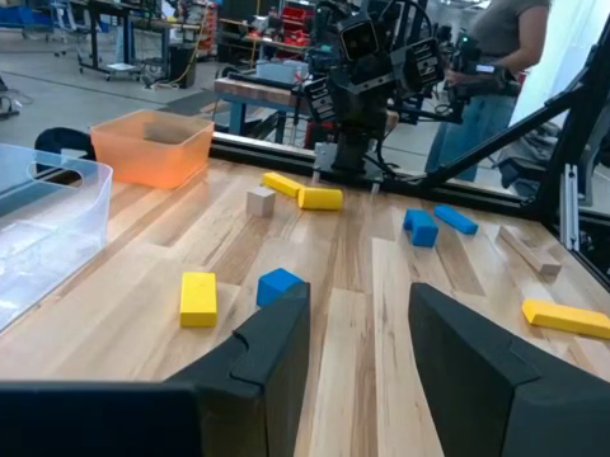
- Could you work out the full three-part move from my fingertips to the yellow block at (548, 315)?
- right 21.9 centimetres; down 17.3 centimetres; forward 27.8 centimetres
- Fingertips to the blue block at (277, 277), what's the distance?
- about 27.3 centimetres
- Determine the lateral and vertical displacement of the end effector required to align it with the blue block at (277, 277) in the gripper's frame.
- left 5.8 centimetres; down 11.1 centimetres
